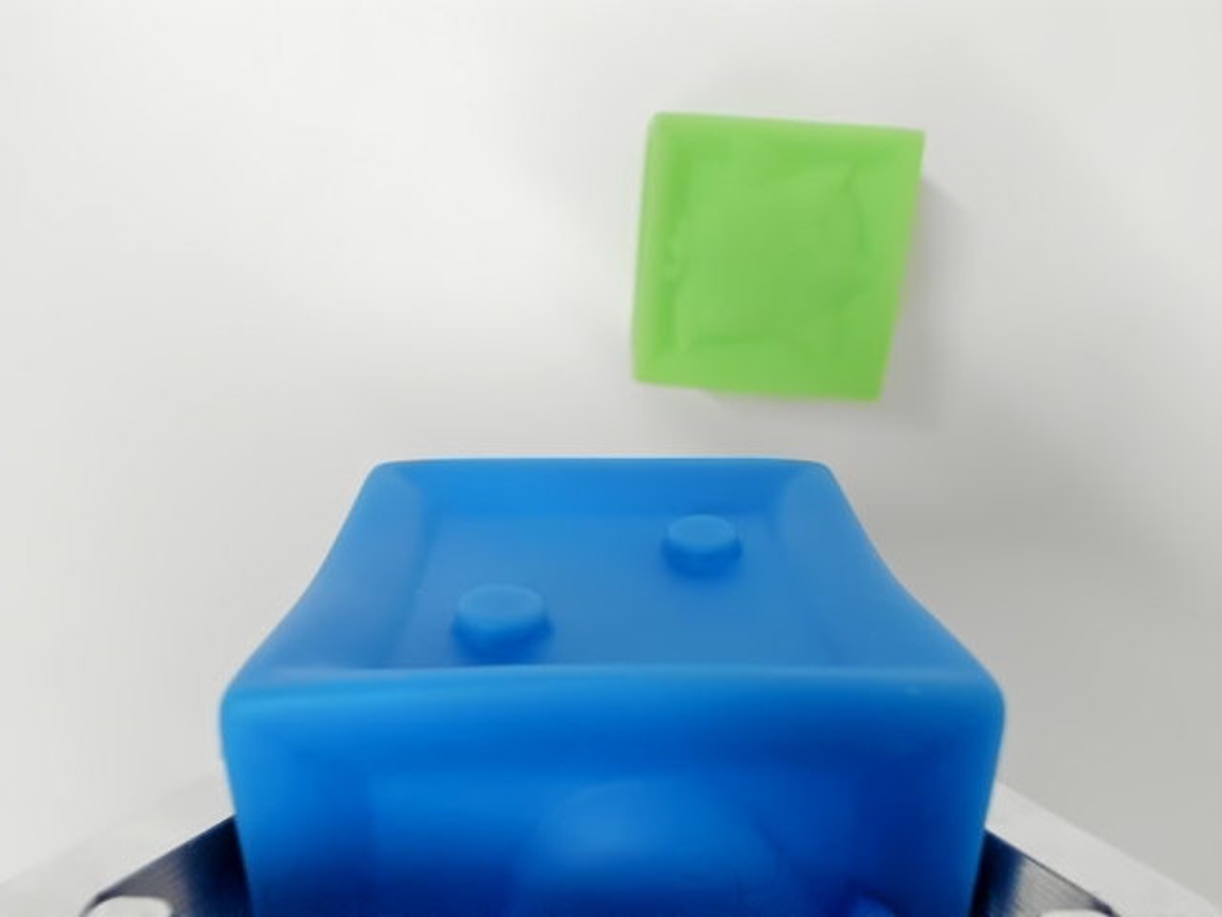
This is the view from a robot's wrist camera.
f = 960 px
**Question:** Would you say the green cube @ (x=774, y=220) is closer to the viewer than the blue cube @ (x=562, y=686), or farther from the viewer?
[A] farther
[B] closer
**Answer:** [A]

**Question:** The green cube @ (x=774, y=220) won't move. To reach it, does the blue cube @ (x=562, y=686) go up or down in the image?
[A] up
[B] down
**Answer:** [A]

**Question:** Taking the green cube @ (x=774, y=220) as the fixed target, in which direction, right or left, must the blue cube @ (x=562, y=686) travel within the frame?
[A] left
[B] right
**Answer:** [B]

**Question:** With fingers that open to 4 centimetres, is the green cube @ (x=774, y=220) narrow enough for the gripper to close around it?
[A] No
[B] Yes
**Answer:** [A]

